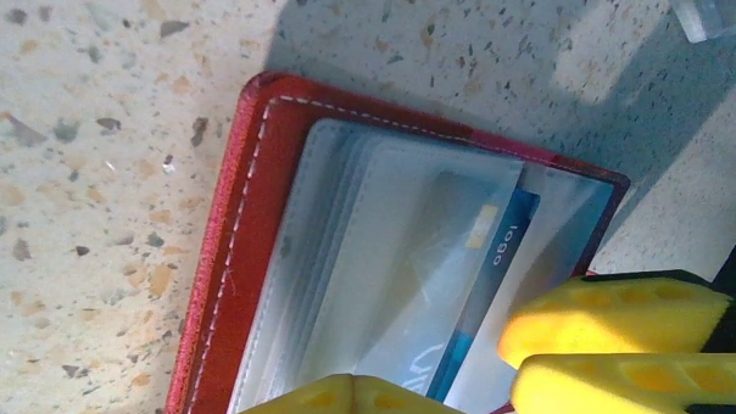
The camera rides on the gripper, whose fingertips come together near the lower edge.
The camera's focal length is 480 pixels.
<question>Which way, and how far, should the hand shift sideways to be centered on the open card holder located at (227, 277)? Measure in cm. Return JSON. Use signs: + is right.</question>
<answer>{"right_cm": -2.0}</answer>
